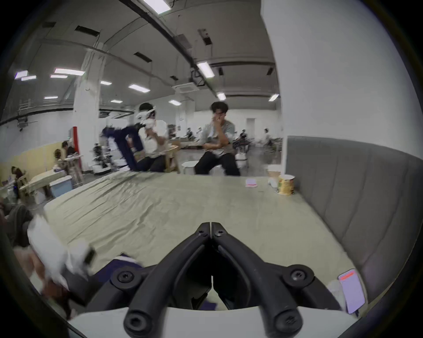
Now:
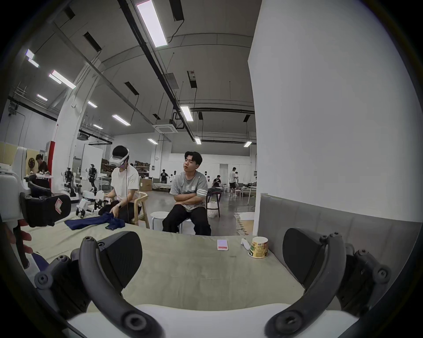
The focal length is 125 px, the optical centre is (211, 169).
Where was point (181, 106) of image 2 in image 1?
[199, 63]
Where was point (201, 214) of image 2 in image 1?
[230, 159]
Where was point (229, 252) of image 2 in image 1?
[257, 188]
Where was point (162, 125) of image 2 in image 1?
[181, 85]
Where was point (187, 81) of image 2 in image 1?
[200, 40]
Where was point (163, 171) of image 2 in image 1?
[189, 129]
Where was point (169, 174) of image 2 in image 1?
[195, 132]
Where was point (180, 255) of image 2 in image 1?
[211, 191]
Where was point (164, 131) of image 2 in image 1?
[185, 90]
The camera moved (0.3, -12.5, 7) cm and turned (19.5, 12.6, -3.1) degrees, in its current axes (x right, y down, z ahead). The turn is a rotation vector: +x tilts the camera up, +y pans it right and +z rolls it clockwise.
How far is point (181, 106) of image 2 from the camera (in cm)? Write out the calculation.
Match in image 1: (199, 63)
Lens distortion: too large to triangulate
Depth ≈ 397.3 cm
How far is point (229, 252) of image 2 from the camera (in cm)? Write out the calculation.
Match in image 1: (257, 188)
Lens distortion: too large to triangulate
Depth ≈ 70.7 cm
